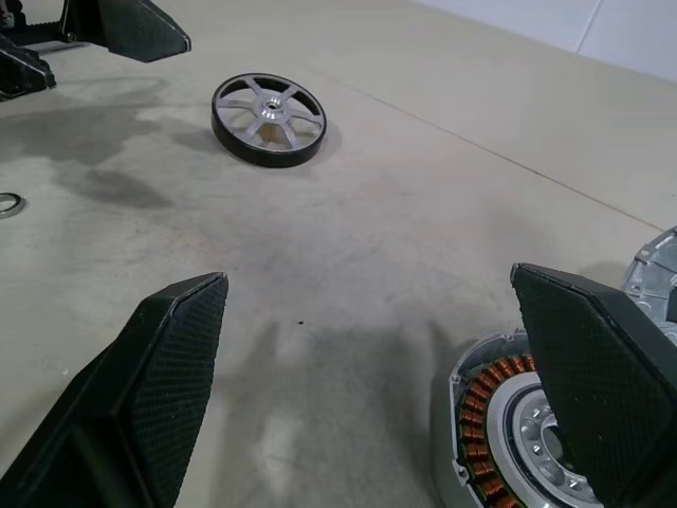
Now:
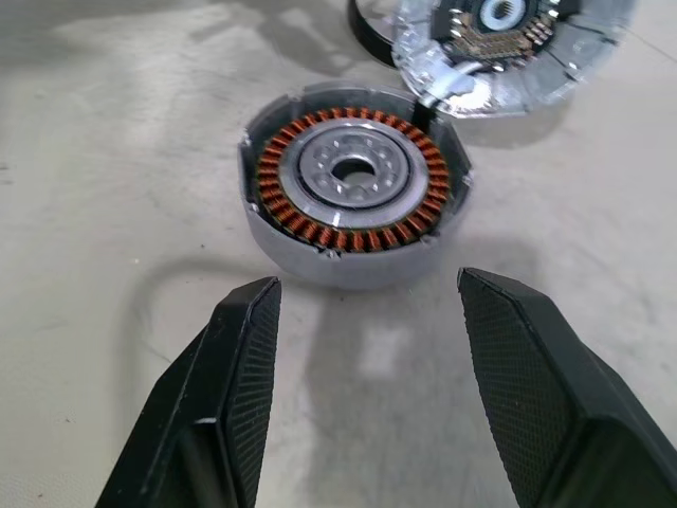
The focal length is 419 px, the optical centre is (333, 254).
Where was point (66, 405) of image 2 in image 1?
out of view
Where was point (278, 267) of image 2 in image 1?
hidden
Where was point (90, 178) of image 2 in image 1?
out of view
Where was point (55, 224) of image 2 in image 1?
out of view
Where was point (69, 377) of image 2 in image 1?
out of view
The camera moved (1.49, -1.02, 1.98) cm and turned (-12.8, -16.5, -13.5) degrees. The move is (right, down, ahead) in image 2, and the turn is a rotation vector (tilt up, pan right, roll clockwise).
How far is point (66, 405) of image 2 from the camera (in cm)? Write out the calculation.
Same point in image 1: out of view, so can't triangulate
Estimated depth ≈ 11.9 cm
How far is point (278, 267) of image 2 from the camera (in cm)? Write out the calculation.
Same point in image 1: hidden, so can't triangulate
Estimated depth ≈ 14.4 cm
